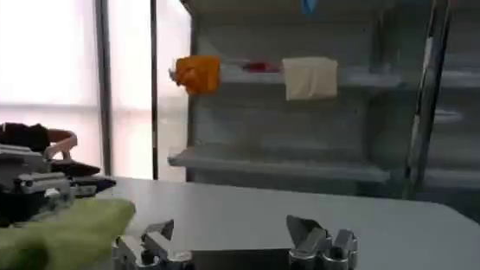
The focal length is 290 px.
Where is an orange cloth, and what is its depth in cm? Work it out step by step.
Position in the image: (198, 67)
Edge pixels: (176, 74), (219, 74)
Span in the image = 219 - 176 = 43 px
Physical span ≈ 17.6 cm
Depth = focal length × physical span / span in the image = 290 × 17.6 / 43 = 118.7 cm
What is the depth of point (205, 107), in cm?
156.8
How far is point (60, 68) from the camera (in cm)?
197.2
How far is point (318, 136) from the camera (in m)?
1.485
